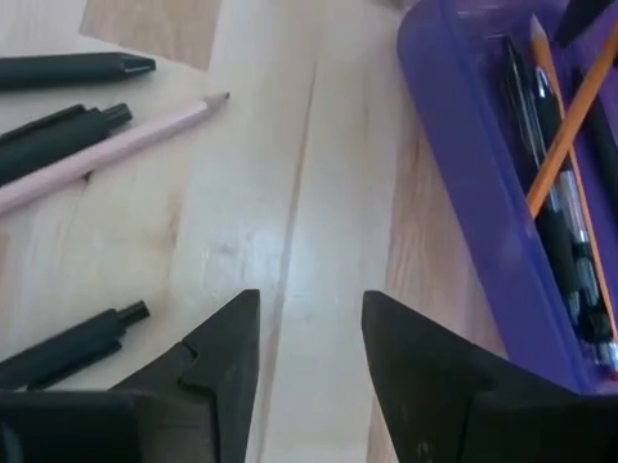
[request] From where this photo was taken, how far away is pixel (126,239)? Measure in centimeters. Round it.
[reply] 14cm.
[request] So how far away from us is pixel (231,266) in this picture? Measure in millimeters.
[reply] 154mm.
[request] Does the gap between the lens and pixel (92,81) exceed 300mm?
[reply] No.
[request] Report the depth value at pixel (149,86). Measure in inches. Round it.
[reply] 6in.
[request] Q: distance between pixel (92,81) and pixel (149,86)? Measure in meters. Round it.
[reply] 0.02m.
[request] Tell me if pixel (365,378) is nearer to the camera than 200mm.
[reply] Yes.
